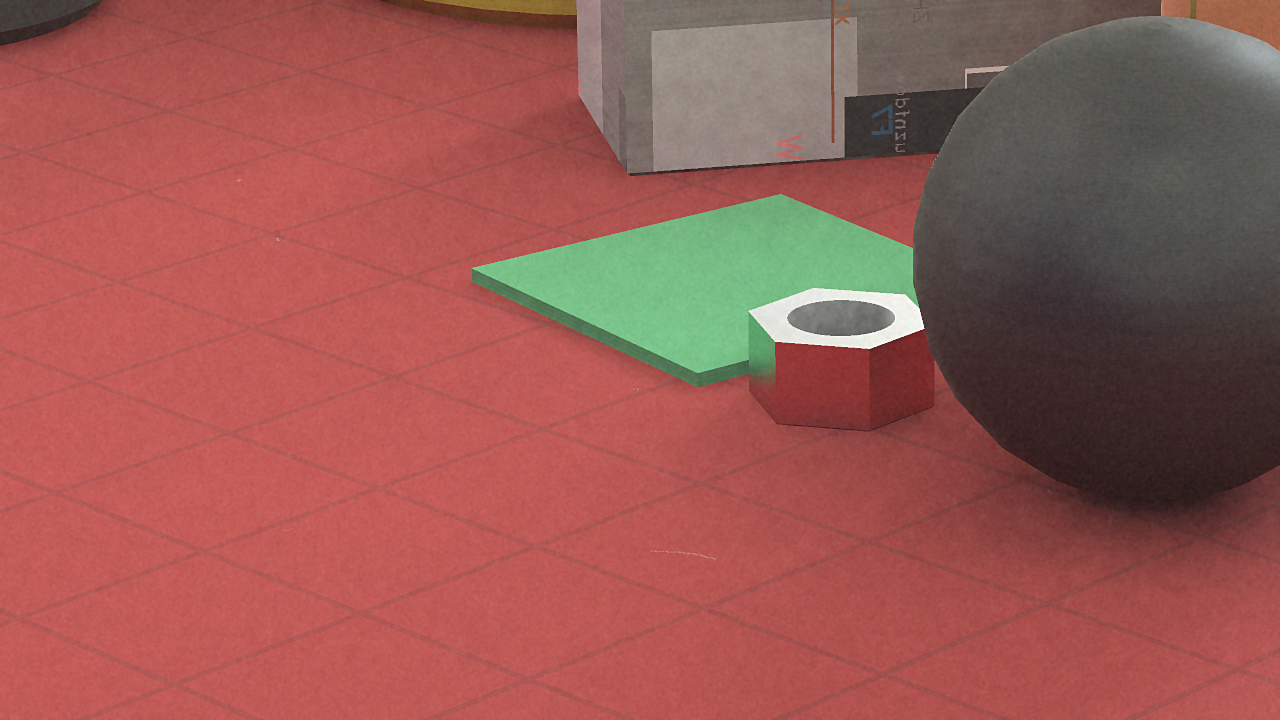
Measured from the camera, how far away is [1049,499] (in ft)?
2.495

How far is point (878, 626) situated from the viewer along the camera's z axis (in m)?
0.716

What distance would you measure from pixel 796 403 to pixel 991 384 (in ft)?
0.194

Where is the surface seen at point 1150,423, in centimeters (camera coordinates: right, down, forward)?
(7.2, 0.9, 72.7)

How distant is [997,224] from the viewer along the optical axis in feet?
2.390

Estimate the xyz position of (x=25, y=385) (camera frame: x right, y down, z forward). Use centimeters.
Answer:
(-9.7, 0.4, 81.4)

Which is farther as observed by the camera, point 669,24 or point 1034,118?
point 669,24

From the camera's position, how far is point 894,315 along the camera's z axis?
31.39 inches

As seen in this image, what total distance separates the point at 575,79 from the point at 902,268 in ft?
0.431

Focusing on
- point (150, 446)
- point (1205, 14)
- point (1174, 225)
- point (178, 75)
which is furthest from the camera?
point (178, 75)

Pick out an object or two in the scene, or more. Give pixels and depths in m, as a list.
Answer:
- nut (840, 359): 0.785 m

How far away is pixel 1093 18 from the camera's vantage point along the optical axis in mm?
915

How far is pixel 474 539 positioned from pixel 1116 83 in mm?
114

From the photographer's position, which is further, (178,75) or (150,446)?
(178,75)

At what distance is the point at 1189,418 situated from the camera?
2.384 ft

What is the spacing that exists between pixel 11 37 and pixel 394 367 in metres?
0.202

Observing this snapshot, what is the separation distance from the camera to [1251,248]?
719 millimetres

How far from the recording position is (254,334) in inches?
32.85
